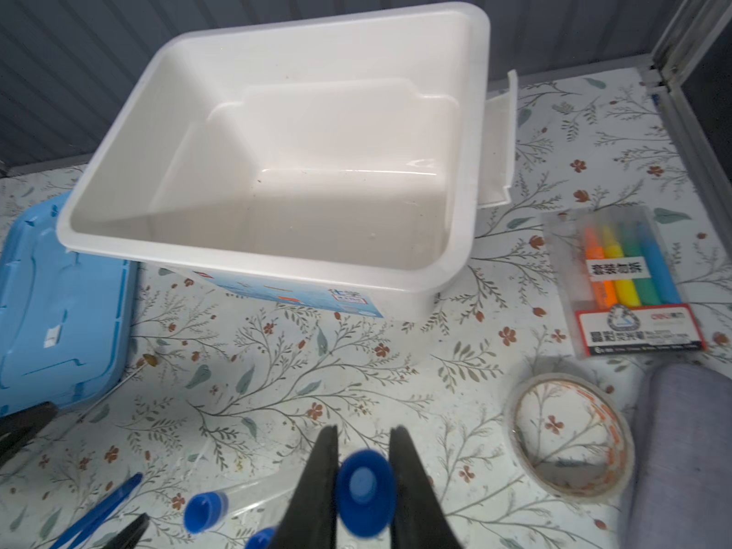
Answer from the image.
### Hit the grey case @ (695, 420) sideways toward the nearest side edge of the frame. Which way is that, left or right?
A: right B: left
A

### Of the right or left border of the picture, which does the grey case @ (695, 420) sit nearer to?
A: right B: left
A

